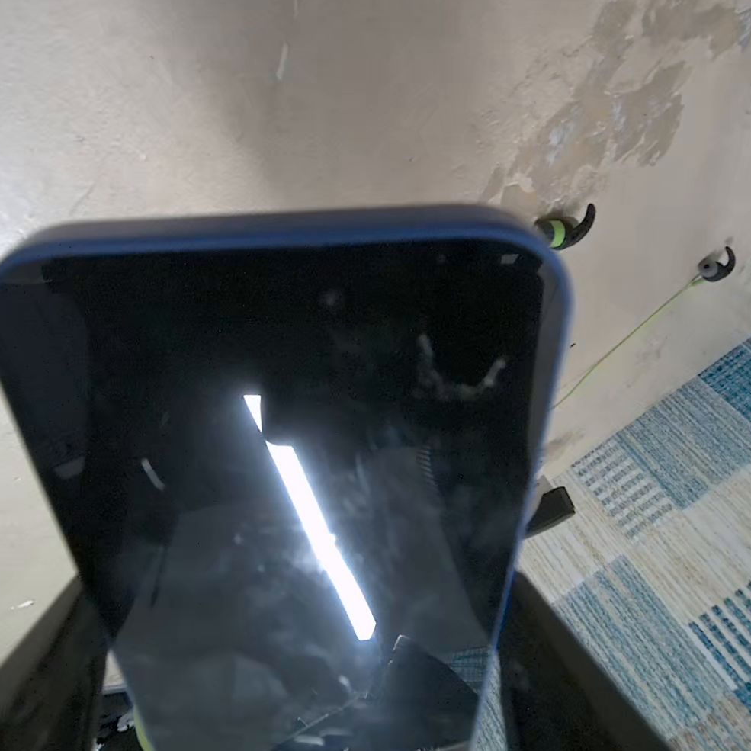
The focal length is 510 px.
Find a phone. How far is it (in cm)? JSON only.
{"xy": [277, 389], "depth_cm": 6.4}
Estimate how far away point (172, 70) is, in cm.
13.6
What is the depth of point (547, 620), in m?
0.079
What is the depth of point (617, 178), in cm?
26.4
